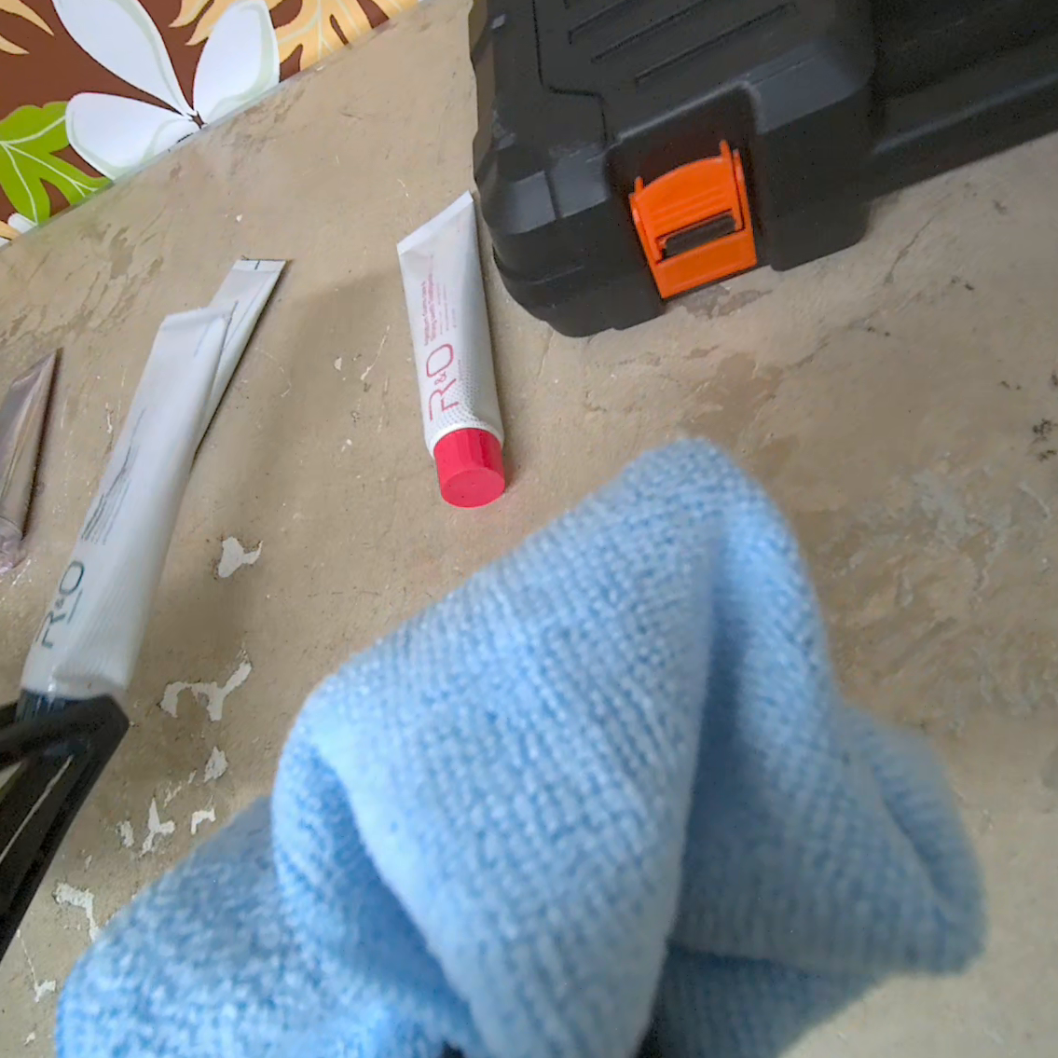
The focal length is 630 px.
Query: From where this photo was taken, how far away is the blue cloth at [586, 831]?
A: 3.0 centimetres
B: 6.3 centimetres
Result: B
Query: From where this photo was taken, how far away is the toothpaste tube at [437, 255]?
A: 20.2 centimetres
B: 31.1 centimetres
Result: B
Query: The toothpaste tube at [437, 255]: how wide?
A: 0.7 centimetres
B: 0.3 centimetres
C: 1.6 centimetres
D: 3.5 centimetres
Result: D
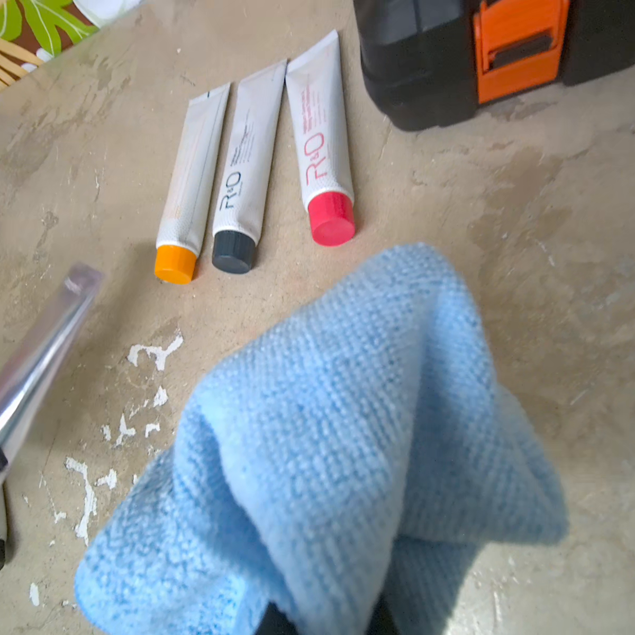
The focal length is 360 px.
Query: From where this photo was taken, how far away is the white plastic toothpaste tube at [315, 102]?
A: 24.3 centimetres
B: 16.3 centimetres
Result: A
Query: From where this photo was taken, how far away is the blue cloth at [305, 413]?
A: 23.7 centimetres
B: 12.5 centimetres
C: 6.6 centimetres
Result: C
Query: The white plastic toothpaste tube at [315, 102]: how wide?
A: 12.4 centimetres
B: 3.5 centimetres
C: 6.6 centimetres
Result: B
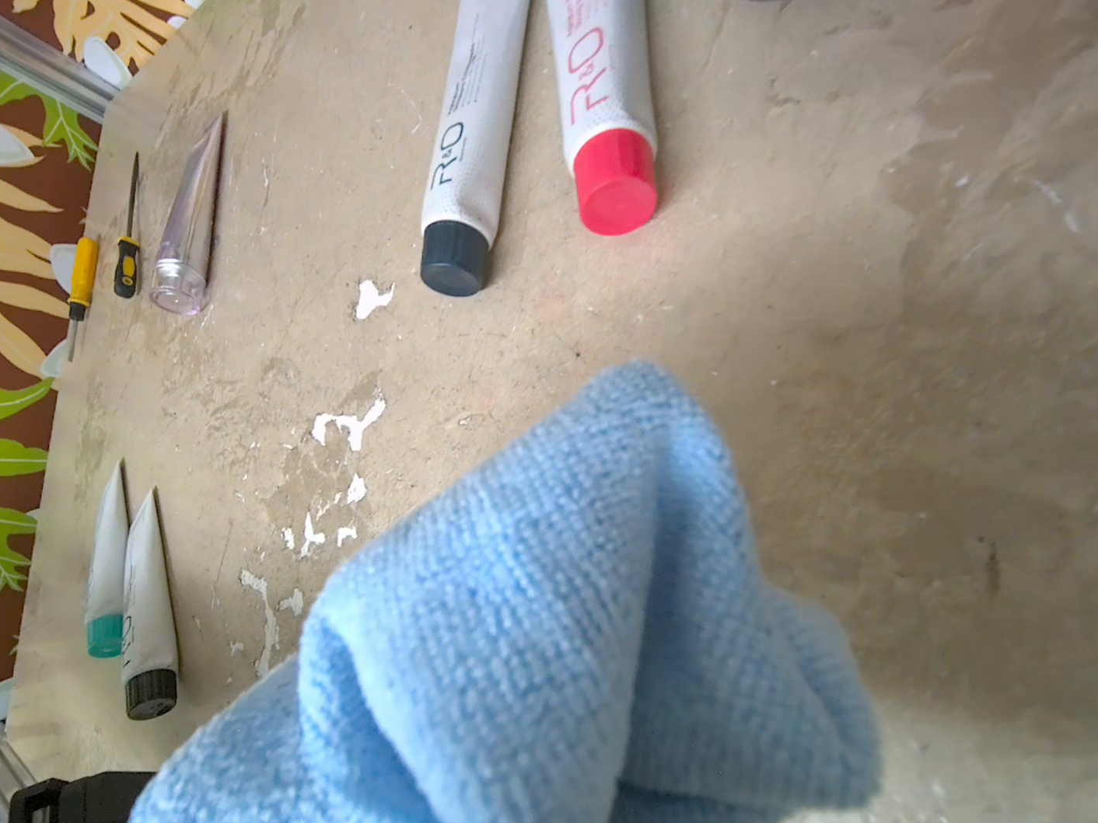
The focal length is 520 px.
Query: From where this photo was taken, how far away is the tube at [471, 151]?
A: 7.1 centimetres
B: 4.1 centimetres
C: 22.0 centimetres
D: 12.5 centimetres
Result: C
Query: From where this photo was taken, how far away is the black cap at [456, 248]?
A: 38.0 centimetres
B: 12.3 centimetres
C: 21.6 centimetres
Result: C
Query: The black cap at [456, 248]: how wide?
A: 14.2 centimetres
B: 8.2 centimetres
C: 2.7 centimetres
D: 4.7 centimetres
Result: C
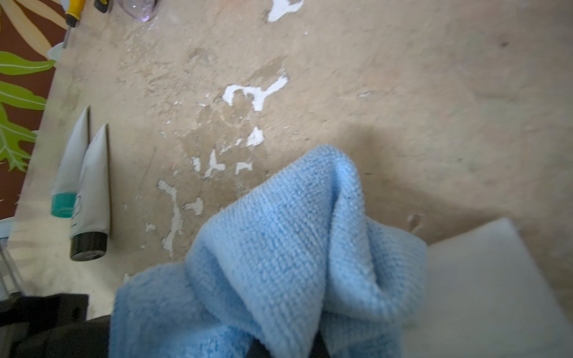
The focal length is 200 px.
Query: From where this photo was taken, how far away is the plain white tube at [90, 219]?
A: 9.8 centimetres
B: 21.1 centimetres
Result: B
